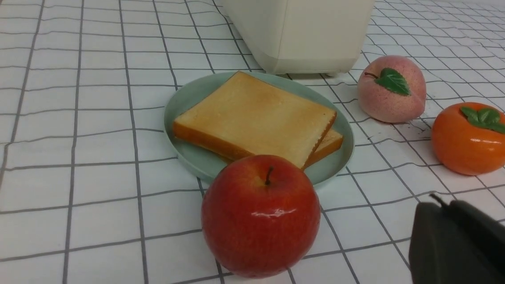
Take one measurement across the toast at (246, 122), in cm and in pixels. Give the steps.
Actual span ≈ 13.4 cm
Edge pixels: (198, 103), (328, 154)
Span in the image = √((328 − 198)² + (154 − 103)²) = 140 px
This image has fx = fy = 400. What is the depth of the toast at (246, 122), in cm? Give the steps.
Depth = focal length × actual span ÷ span in the image = 400 × 13.4 ÷ 140 = 38.3 cm
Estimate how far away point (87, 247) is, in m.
0.274
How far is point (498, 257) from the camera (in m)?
0.088
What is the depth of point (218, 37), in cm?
57.3
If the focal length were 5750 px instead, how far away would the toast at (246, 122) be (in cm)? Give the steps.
Depth = focal length × actual span ÷ span in the image = 5750 × 13.4 ÷ 140 = 550.4 cm
